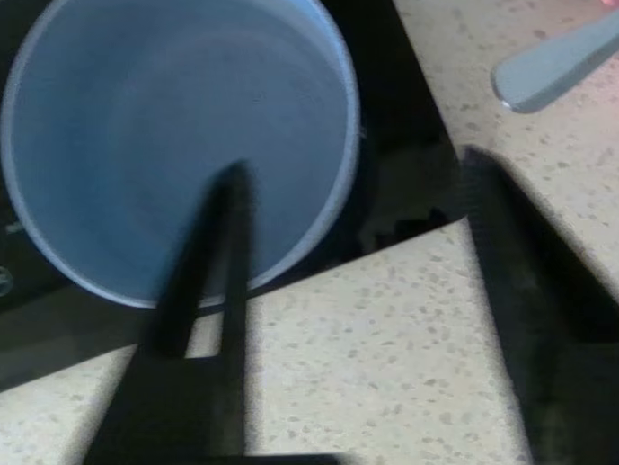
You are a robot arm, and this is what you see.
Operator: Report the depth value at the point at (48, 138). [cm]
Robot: 20.4 cm from the camera.
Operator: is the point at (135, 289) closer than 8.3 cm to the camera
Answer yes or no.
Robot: no
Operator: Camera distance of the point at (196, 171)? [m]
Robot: Approximately 0.229 m.
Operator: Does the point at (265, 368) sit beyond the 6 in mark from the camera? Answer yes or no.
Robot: yes
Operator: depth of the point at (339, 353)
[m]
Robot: 0.224 m or so.
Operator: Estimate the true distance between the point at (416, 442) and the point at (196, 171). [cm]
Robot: Best guess: 13.2 cm.
